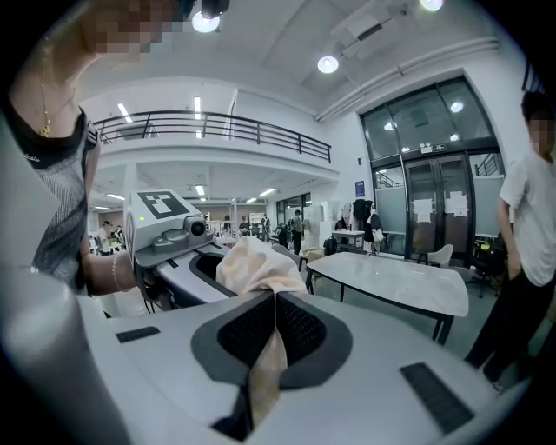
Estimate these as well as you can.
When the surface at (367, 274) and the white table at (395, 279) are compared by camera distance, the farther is the surface at (367, 274).
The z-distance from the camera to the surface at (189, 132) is 2.13 m.
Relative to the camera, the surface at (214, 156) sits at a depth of 2.28 m.
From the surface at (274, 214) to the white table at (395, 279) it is 5.46 m.
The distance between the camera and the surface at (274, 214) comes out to 5.95 m.
